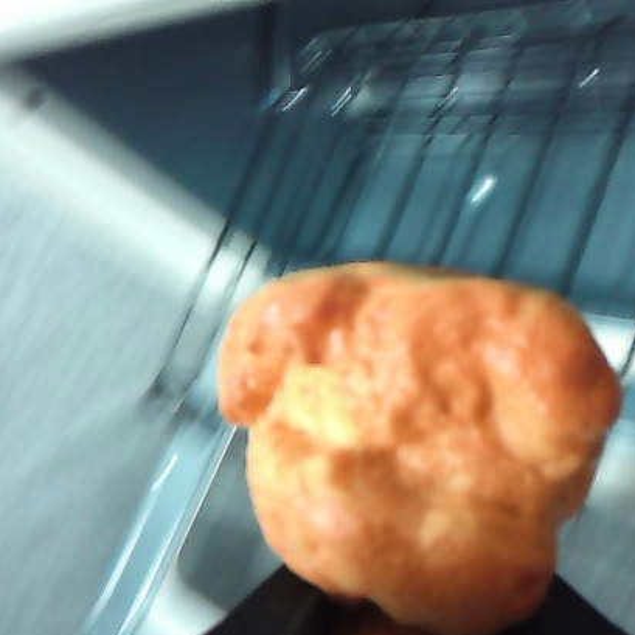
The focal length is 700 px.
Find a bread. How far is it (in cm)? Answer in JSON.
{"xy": [429, 410], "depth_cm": 8.0}
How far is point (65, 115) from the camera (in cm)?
24.2
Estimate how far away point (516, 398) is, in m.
0.079
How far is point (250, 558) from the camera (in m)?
0.319
